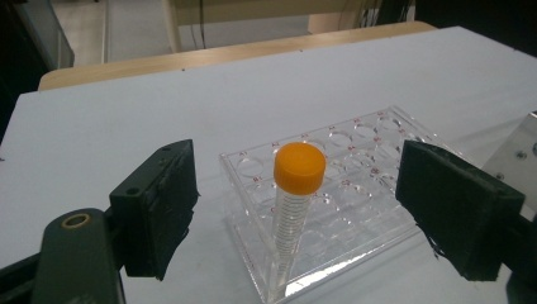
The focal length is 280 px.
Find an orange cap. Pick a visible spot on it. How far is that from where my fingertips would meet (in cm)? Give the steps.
Where the fingertips would meet: at (292, 156), depth ≈ 11.2 cm
Orange cap: at (300, 161), depth ≈ 11.0 cm
Forward = object depth - fingertip depth = 11.0 - 11.2 = -0.2 cm
Right of the fingertips ≈ 0.3 cm
Down from the fingertips ≈ 0.2 cm
Straight-line distance = √(forward² + right² + down²) = √((-0.2)² + 0.3² + 0.2²) = 0.4 cm
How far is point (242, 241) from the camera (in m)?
0.210
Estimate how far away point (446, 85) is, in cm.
40.8
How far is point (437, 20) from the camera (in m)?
1.299
